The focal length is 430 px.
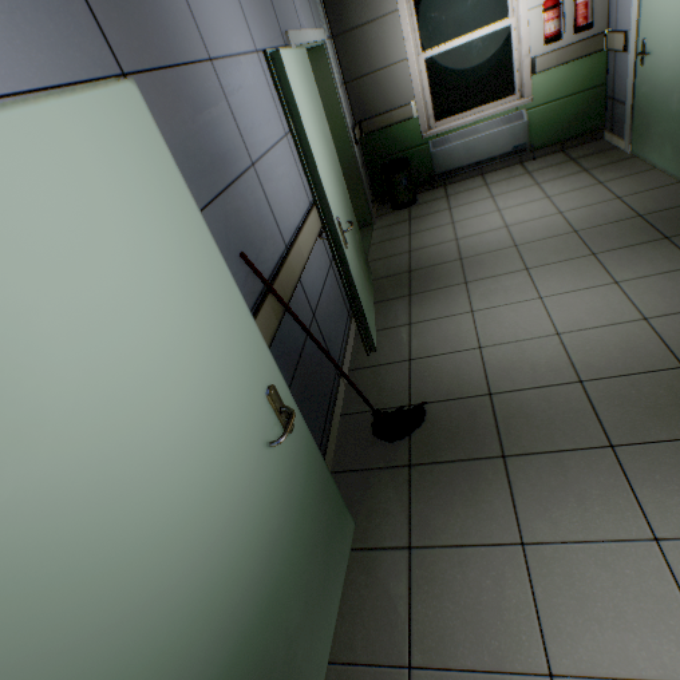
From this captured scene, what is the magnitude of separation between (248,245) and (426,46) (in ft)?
16.3

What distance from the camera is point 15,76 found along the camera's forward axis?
3.50 feet

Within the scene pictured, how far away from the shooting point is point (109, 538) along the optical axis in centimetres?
85

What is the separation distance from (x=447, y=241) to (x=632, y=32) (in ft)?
8.74

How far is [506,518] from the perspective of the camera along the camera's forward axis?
199 cm

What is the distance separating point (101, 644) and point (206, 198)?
1594 mm

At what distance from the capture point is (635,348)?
2641mm

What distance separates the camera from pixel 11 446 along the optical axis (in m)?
0.71

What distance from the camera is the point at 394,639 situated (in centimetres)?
169

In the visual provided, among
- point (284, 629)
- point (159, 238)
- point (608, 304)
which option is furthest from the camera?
point (608, 304)

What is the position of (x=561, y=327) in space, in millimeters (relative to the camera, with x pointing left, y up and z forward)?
(-1508, 73, 3011)

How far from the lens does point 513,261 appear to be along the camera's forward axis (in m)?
3.96

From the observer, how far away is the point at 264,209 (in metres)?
2.42

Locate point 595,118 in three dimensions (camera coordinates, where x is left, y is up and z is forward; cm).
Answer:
(-317, 274, 574)

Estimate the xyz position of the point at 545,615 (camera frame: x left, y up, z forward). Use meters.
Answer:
(-0.79, -1.07, 1.62)

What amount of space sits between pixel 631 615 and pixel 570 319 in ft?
6.44

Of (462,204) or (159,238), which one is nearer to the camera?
(159,238)

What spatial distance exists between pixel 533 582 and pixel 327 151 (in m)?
3.05

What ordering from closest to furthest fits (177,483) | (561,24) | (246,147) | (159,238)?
1. (177,483)
2. (159,238)
3. (246,147)
4. (561,24)

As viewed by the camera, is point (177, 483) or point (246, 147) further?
point (246, 147)

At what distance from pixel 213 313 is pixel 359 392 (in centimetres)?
136

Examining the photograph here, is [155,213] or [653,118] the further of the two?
[653,118]

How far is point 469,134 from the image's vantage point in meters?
5.91
